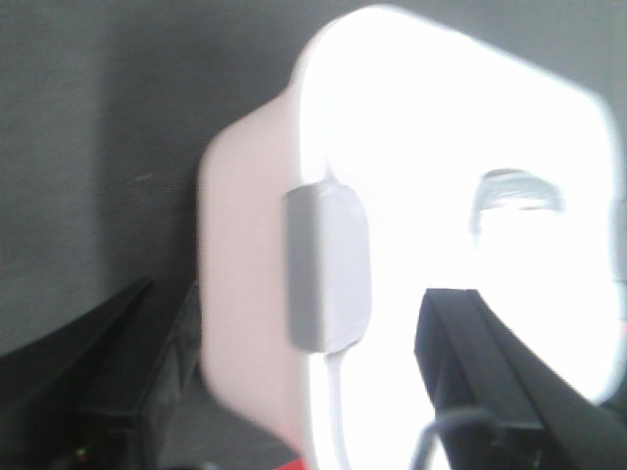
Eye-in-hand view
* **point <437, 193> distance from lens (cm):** 22.5
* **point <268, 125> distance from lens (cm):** 20.9
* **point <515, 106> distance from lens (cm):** 25.7
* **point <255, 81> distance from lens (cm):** 34.1
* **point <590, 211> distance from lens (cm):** 32.9
